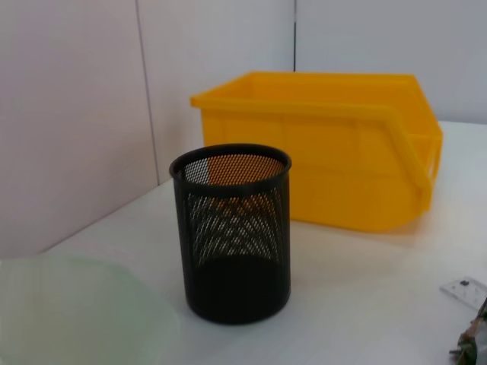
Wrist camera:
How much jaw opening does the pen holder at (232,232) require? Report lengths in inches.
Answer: The real-world width of the pen holder at (232,232) is close to 3.0 inches.
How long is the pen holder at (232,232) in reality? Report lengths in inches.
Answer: The longest side of the pen holder at (232,232) is approximately 5.1 inches.
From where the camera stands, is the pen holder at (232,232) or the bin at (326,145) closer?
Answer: For the pen holder at (232,232) versus the bin at (326,145), closer to the camera is the pen holder.
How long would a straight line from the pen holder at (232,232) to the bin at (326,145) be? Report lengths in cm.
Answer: The vector from the pen holder at (232,232) to the bin at (326,145) has a length of 14.5 centimetres.
